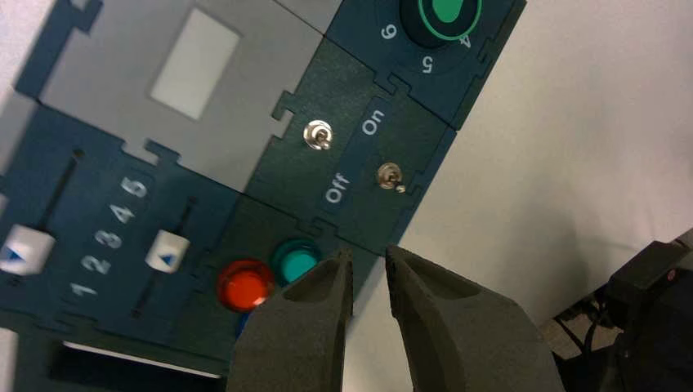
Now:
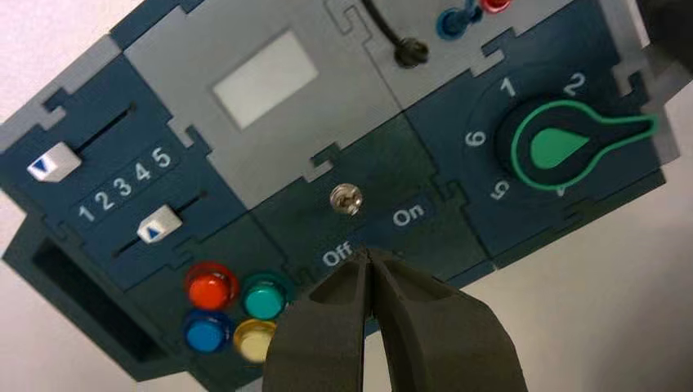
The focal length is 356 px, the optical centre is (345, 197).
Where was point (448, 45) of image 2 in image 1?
out of view
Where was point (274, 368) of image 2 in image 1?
on the gripper
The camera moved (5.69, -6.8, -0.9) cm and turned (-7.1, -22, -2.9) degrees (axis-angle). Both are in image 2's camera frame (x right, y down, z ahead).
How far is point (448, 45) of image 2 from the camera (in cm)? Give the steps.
In image 1: out of view, so can't triangulate
Depth by eye ≈ 16.9 cm
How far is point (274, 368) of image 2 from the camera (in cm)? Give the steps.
In image 1: it moves with the camera, so can't triangulate
Depth by eye ≈ 6.9 cm
